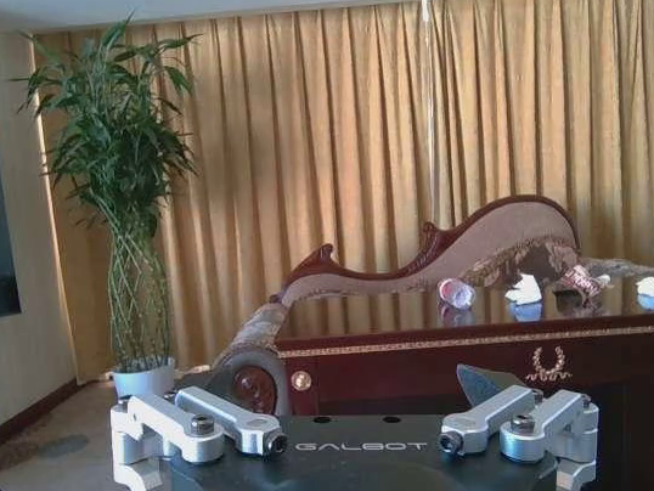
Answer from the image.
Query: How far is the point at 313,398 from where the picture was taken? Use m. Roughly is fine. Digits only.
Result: 1.06
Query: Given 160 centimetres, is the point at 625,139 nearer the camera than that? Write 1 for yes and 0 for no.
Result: 0
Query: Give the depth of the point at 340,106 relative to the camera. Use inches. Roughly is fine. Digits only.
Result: 123
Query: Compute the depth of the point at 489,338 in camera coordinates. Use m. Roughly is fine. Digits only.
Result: 1.03
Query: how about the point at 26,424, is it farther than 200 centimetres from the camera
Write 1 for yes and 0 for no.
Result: 1
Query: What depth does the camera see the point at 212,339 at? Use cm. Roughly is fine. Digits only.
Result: 322
